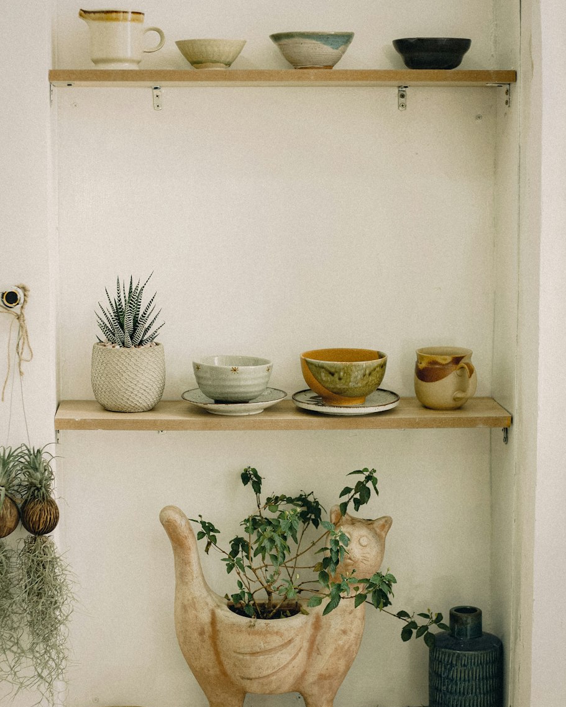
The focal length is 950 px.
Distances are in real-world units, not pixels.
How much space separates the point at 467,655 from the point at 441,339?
28.3 inches

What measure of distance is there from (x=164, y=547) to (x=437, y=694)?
0.71 meters

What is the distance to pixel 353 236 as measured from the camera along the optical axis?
2216 mm

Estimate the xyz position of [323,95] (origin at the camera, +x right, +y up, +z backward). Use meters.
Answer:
(0.09, 0.59, -2.17)

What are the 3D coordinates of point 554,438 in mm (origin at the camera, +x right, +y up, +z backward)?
(554, -174, -1948)

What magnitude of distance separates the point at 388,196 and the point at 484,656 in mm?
1061

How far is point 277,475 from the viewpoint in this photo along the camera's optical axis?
225 cm

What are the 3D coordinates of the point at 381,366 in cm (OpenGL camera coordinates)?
(21, -3, -204)

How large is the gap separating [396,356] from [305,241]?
1.13 ft

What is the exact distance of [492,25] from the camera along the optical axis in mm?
2175

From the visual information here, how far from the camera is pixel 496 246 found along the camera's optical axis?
7.29ft

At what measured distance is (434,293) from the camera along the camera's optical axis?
223 cm

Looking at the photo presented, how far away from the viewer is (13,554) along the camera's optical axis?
200cm

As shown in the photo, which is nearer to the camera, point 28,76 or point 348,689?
point 28,76

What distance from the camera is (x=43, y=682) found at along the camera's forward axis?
6.66 feet

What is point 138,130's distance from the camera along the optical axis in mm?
2160

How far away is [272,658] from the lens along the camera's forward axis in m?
2.03

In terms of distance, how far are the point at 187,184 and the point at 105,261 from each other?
258 mm

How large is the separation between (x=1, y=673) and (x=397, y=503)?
972 mm
